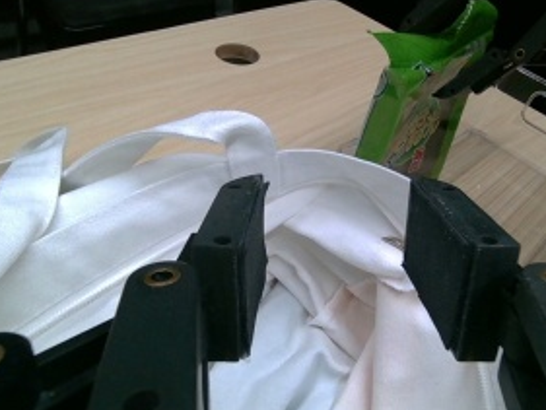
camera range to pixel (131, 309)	6.8 centimetres
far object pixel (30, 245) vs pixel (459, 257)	Pixel (30, 245)
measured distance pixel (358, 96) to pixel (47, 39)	77.3 centimetres
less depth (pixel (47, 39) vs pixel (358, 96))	Pixel (358, 96)
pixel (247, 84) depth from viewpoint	43.6 centimetres
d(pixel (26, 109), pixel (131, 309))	35.5 centimetres
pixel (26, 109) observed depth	36.1 centimetres
